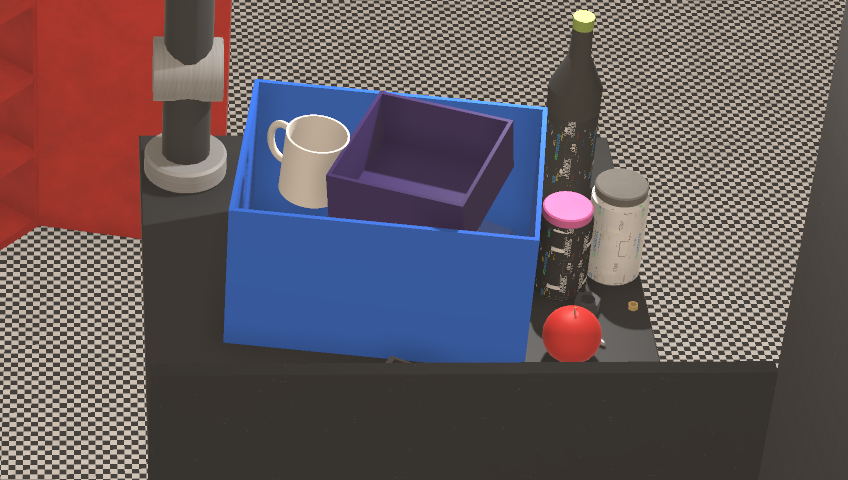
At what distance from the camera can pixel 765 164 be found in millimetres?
5653

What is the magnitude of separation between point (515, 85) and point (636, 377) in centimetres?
247.1

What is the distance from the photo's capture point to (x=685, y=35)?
5.98 meters

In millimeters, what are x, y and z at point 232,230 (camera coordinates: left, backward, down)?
(247, -3866, -12)

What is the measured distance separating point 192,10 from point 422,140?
36.0 cm

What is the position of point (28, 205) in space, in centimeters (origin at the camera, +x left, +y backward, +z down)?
(70.0, -531.8, -6.1)

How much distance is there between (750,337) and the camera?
206.23 inches

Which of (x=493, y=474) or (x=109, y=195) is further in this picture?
(x=109, y=195)

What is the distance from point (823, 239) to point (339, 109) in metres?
0.81

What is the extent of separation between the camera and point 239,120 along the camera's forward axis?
18.518 ft

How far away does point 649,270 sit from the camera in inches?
211.38

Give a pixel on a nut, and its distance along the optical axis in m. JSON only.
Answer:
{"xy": [588, 301], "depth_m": 4.097}

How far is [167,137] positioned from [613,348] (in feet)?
2.31

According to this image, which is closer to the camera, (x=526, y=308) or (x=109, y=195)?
(x=526, y=308)

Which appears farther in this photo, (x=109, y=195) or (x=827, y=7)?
(x=827, y=7)

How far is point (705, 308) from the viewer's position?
529.4 cm

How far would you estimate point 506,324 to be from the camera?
392.9 cm

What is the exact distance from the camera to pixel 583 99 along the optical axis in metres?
4.16
